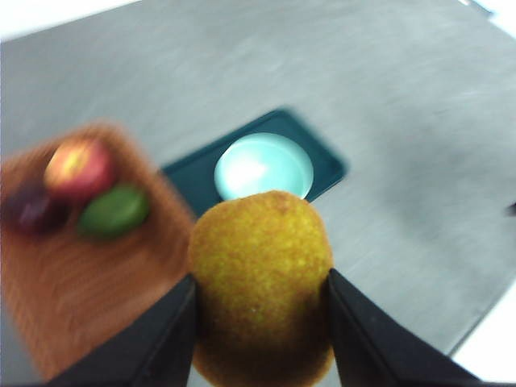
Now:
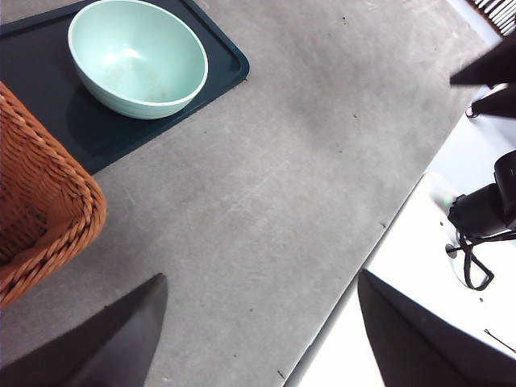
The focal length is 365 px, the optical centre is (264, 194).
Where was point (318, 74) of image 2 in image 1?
[411, 168]
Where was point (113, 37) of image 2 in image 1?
[245, 162]
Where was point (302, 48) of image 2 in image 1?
[397, 146]
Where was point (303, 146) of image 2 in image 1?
[394, 235]
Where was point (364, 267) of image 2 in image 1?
[453, 352]
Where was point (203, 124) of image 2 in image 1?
hidden
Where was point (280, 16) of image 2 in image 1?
[376, 121]
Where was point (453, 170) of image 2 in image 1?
out of view
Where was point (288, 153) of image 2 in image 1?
[379, 242]
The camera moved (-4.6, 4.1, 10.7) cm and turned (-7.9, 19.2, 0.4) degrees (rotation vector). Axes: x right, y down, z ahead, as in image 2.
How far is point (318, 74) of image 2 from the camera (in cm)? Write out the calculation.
Same point in image 1: (411, 168)
Lens distortion: small
Without the rotation = (411, 168) rotated by (7.9, -19.2, -0.4) degrees = (282, 119)
Shift in y = 119 - 74 = 45 px
Pixels from centre = 119 - 194 = -75 px
Depth = (focal length × move down - pixels from centre × move ahead) / shift = (365 × 4.1 - (-75) × 10.7) / 45 = (1496.5 - (-802.5)) / 45 = 2299 / 45 = 51.1 cm
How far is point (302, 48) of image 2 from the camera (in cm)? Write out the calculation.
Same point in image 1: (397, 146)
Lens distortion: small
Without the rotation = (397, 146) rotated by (7.9, -19.2, -0.4) degrees = (270, 97)
Shift in y = 97 - 48 = 49 px
Pixels from centre = 97 - 194 = -97 px
Depth = (focal length × move down - pixels from centre × move ahead) / shift = (365 × 4.1 - (-97) × 10.7) / 49 = (1496.5 - (-1037.9)) / 49 = 2534.4 / 49 = 51.7 cm
